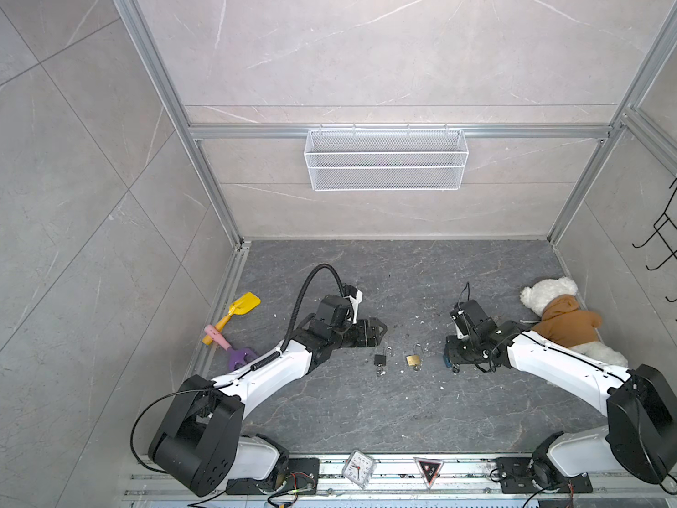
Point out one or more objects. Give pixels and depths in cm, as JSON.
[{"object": "red triangle warning sign", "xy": [431, 467], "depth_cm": 75.8}, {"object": "yellow toy shovel", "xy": [250, 300], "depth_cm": 105.5}, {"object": "pink purple toy shovel", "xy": [233, 355], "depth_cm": 94.0}, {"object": "small white clock", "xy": [359, 468], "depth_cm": 74.5}, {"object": "white wire mesh basket", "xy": [333, 165], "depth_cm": 95.6}]
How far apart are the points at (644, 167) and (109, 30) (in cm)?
127.2
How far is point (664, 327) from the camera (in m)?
0.81
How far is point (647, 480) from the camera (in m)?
0.44
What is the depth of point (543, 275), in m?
1.14
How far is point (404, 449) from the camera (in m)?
0.79
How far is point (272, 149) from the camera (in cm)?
99.1
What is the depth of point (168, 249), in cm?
88.1
